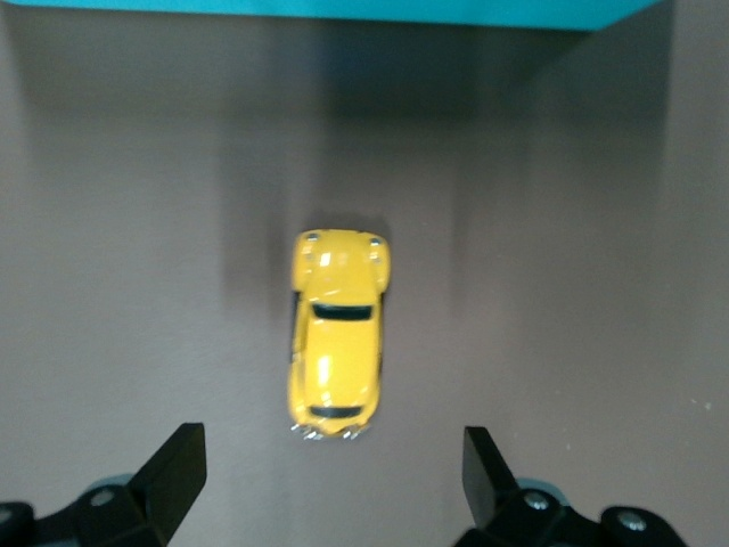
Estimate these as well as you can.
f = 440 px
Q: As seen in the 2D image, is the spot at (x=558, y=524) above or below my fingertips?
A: below
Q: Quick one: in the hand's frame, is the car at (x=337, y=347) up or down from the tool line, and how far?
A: up 2 centimetres
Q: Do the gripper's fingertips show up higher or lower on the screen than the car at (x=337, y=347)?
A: lower
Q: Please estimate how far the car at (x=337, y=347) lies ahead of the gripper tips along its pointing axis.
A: 4 centimetres
